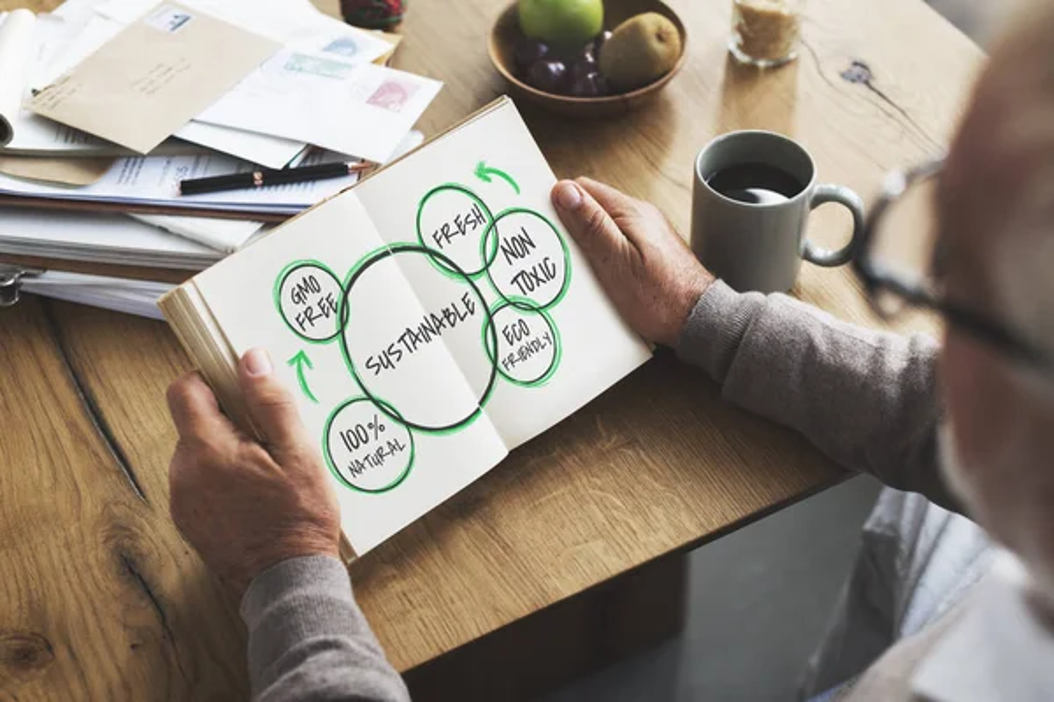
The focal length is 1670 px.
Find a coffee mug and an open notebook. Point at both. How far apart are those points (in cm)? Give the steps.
Coffee mug: pixel (763, 211), depth ~ 113.4 cm
Open notebook: pixel (417, 320), depth ~ 110.4 cm
Difference across the image ~ 24.4 cm
Depth difference = 113.4 - 110.4 = 3.0 cm
Distance = sqrt(difference across the image**2 + depth difference**2) = sqrt(24.4**2 + 3.0**2) = 24.6 cm
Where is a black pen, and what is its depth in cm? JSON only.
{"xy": [269, 178], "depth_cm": 122.4}
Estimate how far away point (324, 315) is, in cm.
108.3
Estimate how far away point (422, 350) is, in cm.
110.2
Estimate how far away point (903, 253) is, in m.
0.901
